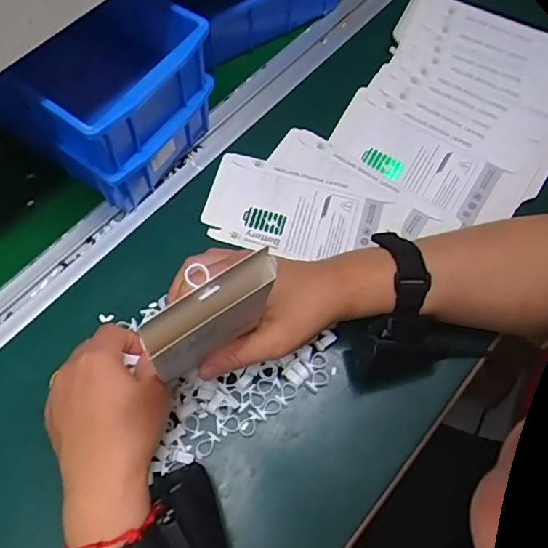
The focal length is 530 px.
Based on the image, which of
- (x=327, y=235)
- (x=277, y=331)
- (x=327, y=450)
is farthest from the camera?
(x=327, y=235)

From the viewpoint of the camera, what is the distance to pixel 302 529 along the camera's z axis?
387 mm

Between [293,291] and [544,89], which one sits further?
[544,89]

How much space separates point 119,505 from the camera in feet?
1.002

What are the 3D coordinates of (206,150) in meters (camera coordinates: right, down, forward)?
(-0.065, -0.119, 0.512)

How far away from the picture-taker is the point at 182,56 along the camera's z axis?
0.383 m

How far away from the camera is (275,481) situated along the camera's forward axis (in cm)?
39.6

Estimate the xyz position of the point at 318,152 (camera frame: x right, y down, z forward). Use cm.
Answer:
(4.2, -11.3, 49.5)

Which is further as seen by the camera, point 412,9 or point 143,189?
point 412,9

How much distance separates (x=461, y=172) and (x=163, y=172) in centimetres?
27.0

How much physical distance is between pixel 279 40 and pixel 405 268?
306 mm

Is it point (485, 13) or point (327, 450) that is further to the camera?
point (485, 13)

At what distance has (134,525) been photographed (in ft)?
0.991

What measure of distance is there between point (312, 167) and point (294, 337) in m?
0.185

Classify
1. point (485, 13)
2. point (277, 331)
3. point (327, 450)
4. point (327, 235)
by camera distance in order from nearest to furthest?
point (277, 331)
point (327, 450)
point (327, 235)
point (485, 13)

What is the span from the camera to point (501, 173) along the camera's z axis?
474 millimetres

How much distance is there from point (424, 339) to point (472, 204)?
0.471 ft

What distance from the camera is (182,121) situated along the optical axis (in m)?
0.456

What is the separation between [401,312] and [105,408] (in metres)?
0.212

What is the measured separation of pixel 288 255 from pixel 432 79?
22.0 cm

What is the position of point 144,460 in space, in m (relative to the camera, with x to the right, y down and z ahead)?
(-0.078, 0.113, 0.321)

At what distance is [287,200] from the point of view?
1.563 feet

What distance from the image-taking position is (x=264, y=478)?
396 mm
